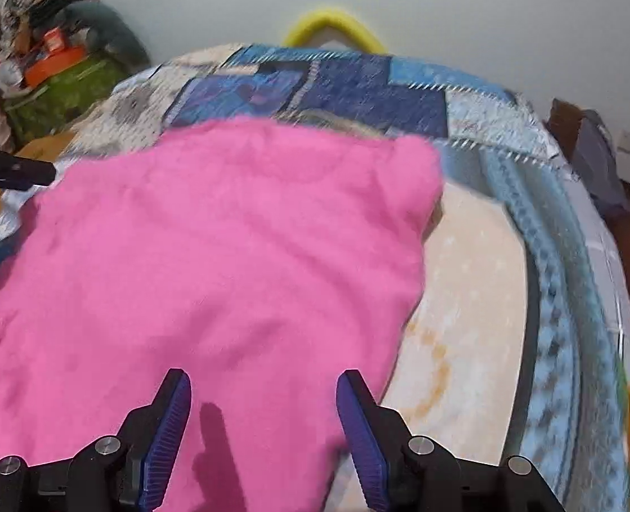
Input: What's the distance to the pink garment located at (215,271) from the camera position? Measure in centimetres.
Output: About 16.4 cm
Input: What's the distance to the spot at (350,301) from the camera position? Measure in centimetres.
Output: About 15.5 cm
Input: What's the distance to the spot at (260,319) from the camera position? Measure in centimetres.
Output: About 14.7 cm
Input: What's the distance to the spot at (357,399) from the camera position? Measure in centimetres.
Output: About 9.3 cm
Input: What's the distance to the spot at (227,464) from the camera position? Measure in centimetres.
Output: About 10.9 cm
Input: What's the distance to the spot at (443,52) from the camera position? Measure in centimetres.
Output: About 105.3 cm
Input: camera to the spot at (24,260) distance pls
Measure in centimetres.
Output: About 17.3 cm
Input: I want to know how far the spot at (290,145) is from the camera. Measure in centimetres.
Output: About 22.4 cm
